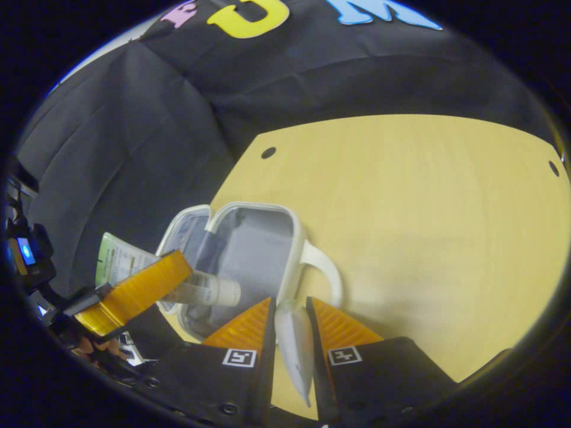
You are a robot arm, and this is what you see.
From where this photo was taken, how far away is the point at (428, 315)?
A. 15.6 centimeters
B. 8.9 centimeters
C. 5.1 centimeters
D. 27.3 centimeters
A.
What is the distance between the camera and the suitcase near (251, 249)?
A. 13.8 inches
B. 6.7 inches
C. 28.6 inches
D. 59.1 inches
A.
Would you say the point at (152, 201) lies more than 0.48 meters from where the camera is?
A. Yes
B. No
A.
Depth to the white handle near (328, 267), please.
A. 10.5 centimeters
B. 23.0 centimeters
B.
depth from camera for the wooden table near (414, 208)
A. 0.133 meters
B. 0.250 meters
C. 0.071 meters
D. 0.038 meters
B.
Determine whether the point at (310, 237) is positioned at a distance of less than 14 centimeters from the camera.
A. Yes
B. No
B.
